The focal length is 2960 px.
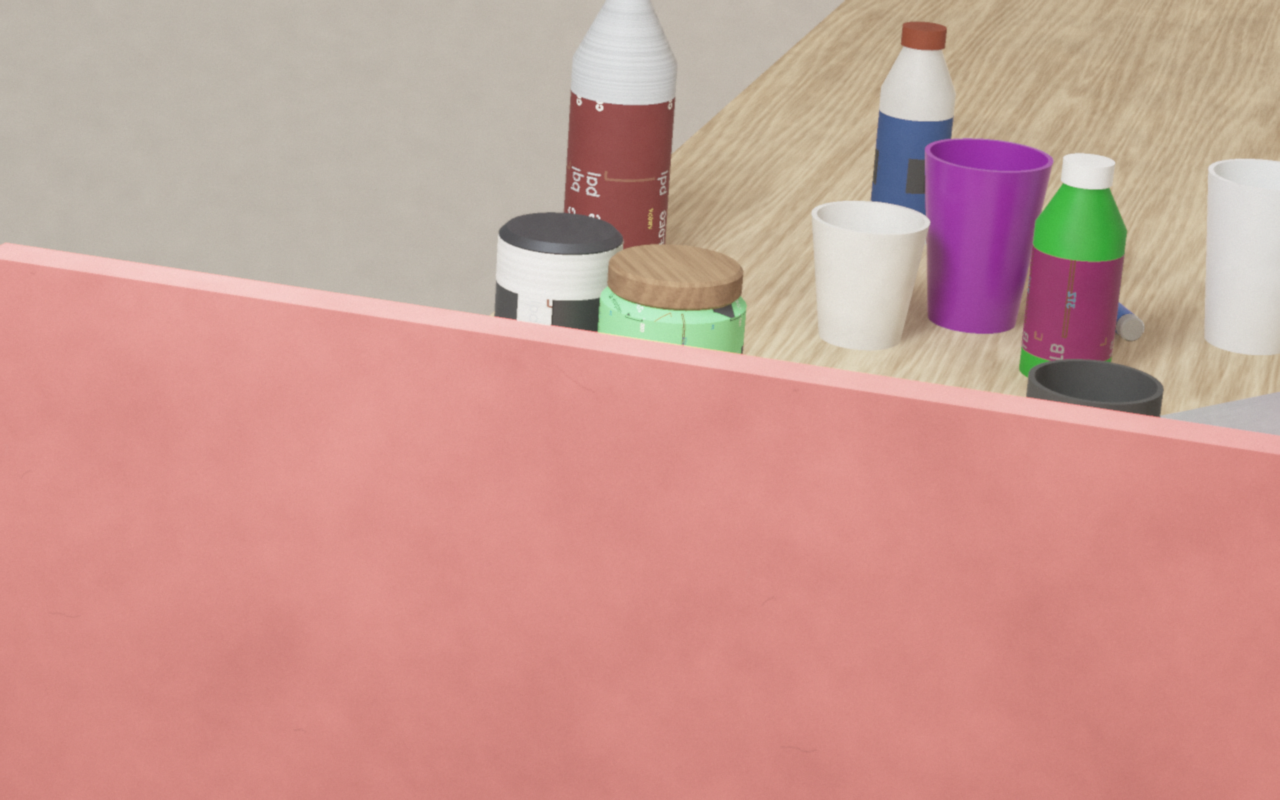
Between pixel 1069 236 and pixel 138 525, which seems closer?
pixel 138 525

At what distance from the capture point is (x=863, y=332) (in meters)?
1.781

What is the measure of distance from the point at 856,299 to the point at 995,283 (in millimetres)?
100

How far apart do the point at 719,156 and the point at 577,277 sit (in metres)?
0.671

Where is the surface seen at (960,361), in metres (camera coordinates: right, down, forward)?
(0.192, -0.023, 1.778)

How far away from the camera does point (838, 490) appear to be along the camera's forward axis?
43.22 inches

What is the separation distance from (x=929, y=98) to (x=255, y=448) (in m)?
0.908

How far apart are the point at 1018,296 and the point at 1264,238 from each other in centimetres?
15.3

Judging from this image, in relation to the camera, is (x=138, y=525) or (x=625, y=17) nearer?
(x=138, y=525)

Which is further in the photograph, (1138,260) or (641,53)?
(1138,260)

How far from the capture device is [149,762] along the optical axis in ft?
4.000

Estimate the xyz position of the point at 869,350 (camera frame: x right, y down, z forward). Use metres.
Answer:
(0.138, -0.030, 1.787)

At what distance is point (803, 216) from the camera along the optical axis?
2.054 metres

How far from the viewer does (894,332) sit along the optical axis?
179.0cm

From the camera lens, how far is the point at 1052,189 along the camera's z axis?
2.164 meters

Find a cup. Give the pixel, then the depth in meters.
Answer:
[865, 271], 1.762 meters

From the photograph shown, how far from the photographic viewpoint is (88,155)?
4.489m

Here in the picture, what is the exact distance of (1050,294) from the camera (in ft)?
5.682
